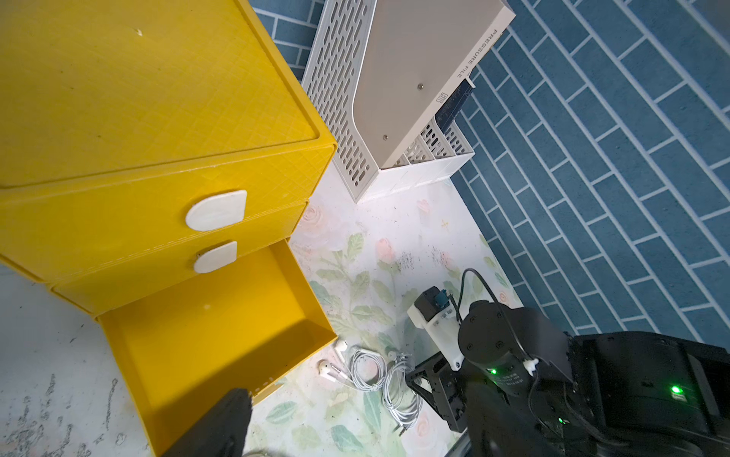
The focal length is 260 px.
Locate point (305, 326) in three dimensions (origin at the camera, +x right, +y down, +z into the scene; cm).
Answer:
(-7.0, 10.6, 35.2)

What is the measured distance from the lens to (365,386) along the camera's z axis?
35.9cm

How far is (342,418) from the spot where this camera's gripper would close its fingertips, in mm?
286

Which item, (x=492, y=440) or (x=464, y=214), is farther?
(x=464, y=214)

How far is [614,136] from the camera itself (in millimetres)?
470

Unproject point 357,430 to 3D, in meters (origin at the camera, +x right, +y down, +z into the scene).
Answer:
(0.001, 0.226, 0.334)

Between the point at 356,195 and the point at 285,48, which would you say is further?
the point at 285,48

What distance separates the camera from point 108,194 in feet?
0.397

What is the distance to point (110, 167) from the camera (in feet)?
0.399

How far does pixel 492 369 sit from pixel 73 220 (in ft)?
0.913

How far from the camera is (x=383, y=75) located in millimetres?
387

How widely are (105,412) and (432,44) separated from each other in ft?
1.698

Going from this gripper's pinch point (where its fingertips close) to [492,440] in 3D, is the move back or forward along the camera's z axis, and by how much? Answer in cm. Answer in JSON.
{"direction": "back", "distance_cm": 2.2}

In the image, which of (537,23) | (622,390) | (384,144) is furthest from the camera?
(537,23)

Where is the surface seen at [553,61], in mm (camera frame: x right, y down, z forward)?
(393, -344, 512)

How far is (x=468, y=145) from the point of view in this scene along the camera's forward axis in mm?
612

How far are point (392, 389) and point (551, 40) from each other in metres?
0.679

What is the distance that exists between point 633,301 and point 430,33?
1.974ft

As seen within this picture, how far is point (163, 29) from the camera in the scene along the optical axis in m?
0.167

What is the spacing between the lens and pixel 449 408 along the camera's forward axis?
0.934ft

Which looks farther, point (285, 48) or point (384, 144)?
point (285, 48)

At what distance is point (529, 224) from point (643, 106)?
261mm

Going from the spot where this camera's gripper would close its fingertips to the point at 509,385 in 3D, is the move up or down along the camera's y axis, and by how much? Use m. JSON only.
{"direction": "down", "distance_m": 0.053}

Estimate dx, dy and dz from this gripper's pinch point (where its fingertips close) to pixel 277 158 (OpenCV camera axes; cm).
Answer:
(-5.3, -10.4, 7.6)

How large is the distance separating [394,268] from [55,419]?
1.408 feet

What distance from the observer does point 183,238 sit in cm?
18.5

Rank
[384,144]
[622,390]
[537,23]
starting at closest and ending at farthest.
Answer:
1. [622,390]
2. [384,144]
3. [537,23]
